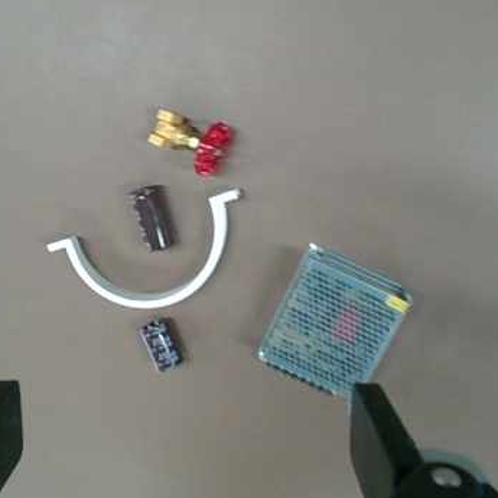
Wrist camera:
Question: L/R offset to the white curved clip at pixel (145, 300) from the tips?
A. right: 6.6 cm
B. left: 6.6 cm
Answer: B. left: 6.6 cm

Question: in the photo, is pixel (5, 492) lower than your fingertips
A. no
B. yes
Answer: B. yes

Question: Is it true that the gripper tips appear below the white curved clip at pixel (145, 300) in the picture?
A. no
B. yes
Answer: B. yes

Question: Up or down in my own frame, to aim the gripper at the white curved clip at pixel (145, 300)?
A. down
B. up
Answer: A. down

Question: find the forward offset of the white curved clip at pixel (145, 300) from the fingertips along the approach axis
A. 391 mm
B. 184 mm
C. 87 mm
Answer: A. 391 mm

